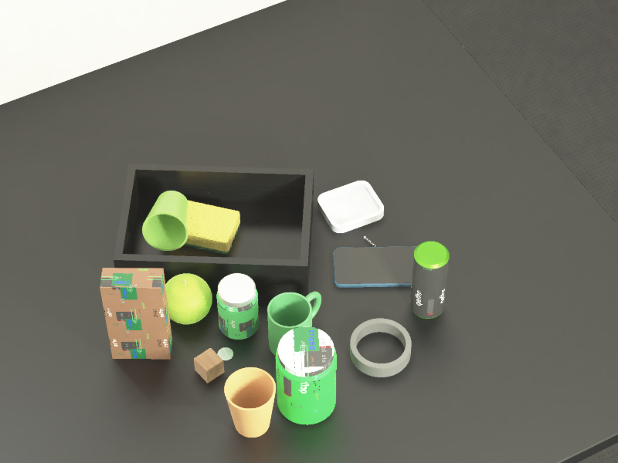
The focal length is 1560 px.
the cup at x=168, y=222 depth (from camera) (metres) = 2.49
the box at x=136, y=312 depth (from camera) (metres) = 2.28
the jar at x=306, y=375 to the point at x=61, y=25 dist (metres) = 0.83
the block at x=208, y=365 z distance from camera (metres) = 2.32
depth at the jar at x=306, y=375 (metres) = 2.19
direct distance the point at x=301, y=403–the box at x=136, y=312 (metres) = 0.28
